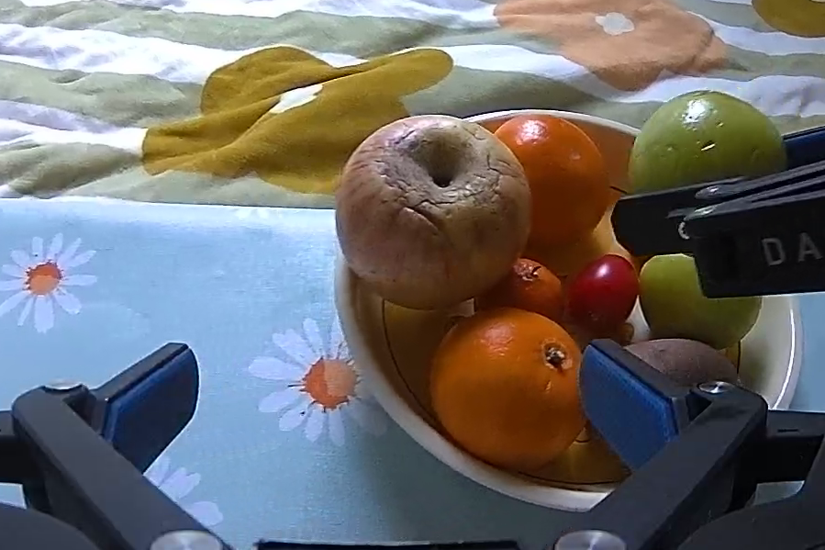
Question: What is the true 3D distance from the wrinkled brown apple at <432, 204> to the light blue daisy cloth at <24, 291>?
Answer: 19.9 cm

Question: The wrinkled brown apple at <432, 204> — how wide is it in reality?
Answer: 6.7 cm

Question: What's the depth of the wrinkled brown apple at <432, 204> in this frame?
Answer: 22.6 cm

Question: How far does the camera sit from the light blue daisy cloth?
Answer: 28.6 cm

